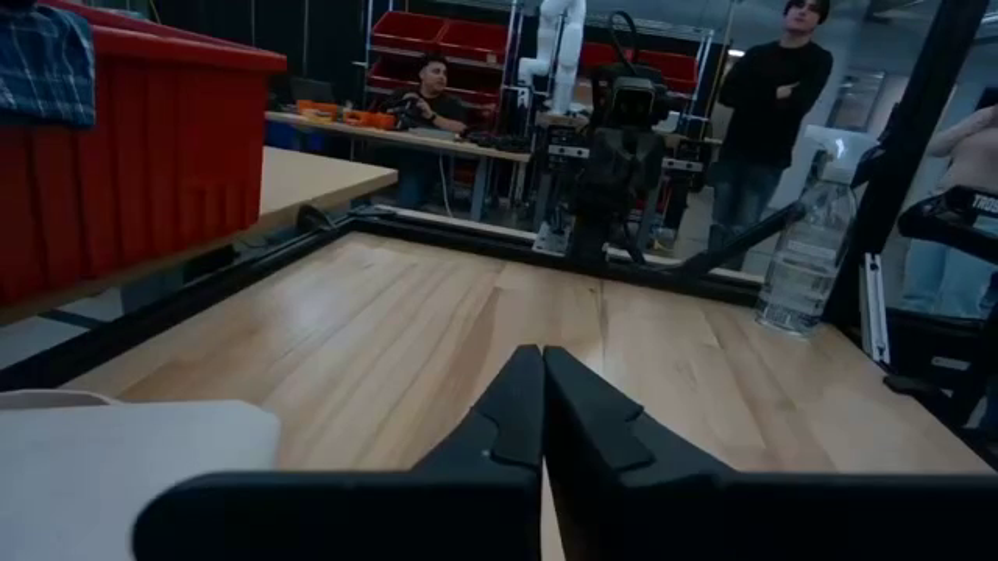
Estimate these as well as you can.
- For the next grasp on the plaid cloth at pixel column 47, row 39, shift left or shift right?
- left
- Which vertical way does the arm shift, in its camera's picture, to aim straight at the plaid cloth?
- up
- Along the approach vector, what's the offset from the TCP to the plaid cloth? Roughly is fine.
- 27 centimetres
